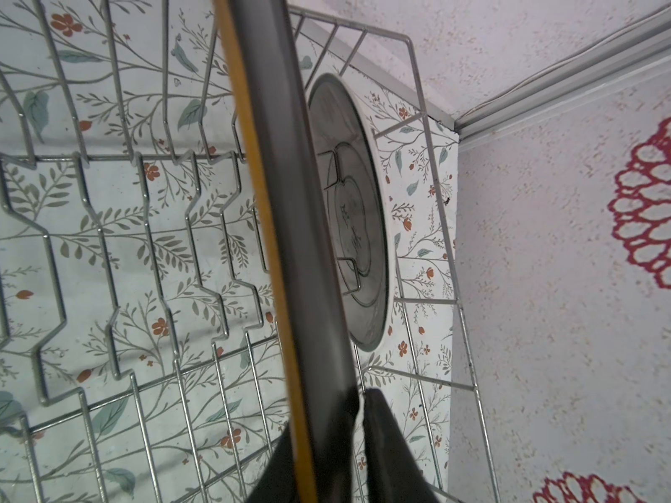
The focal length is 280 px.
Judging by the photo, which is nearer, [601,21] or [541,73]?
[601,21]

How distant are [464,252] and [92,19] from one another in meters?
0.51

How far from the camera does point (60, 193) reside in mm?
198

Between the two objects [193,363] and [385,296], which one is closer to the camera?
[385,296]

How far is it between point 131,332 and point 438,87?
0.48 m

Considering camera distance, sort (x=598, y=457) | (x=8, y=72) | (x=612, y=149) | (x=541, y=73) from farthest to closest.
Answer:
(x=541, y=73) > (x=612, y=149) > (x=598, y=457) > (x=8, y=72)

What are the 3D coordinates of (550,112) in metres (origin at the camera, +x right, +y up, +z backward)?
(0.309, 0.188, -0.392)

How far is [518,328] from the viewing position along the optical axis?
1.294 feet

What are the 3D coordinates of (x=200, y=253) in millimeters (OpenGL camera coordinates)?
(-114, -1, -242)

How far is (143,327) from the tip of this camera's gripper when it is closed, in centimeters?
19.1

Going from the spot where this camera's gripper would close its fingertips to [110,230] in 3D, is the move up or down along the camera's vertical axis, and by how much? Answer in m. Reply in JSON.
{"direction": "up", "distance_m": 0.063}

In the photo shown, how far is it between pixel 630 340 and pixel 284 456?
40.9cm

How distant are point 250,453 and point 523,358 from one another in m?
0.36

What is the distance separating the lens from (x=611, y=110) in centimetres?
33.8

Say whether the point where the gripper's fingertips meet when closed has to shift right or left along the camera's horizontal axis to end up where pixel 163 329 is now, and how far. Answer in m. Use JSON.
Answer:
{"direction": "left", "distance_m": 0.135}

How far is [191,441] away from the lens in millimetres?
228

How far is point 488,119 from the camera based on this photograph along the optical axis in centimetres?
44.6

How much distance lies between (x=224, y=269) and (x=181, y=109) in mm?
133

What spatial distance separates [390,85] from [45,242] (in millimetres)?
399

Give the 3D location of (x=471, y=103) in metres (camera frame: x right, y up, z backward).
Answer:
(0.228, 0.232, -0.459)

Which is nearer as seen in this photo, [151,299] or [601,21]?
[151,299]

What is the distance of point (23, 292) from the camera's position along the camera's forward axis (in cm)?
18.6

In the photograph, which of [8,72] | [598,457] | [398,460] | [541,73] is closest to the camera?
[398,460]

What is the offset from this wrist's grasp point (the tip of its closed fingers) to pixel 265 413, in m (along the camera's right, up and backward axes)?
(-0.065, -0.090, -0.167)

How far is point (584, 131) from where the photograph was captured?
359mm

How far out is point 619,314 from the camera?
0.31m

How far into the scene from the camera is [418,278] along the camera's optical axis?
38.4 centimetres
